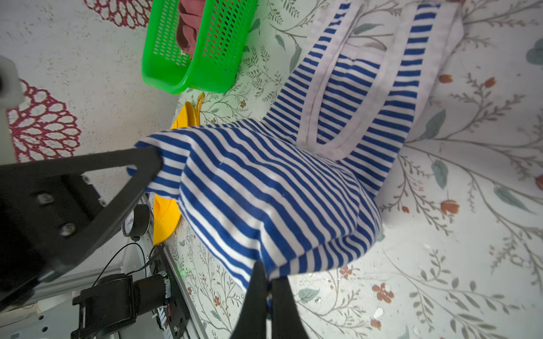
1. quick check: the surface at (311, 52) or the surface at (229, 106) closer to cam?
I'd say the surface at (311, 52).
2. The surface at (396, 30) and the surface at (218, 47): how much farther off is the second one in inches?
Roughly 4.4 inches farther from the camera.
3. What's the distance from my viewpoint to the surface at (319, 44) in inches?
Its depth is about 9.4 inches.
4. When you look at this photo, can you tell me which of the two, the surface at (113, 40) or the surface at (295, 243), is positioned farther away from the camera that took it?
The surface at (113, 40) is further.
5. How far is the surface at (229, 106) away from the surface at (319, 44) in inches?
Straight line: 7.5 inches.
6. Measure the surface at (113, 40) to the surface at (311, 52), straight line. Report lengths in inches.
Straight line: 18.6 inches.
